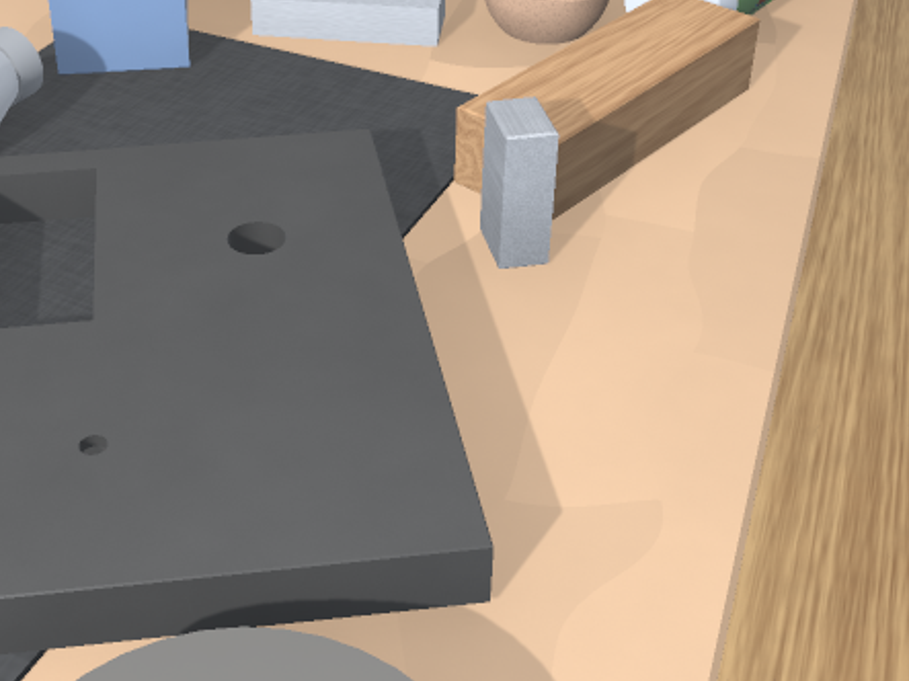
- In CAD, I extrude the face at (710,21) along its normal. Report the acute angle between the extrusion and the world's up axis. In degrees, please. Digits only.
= 0
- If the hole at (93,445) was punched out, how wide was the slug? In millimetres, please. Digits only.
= 8
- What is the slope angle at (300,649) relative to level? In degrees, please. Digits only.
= 0
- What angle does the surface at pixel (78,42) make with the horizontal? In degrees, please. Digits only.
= 90
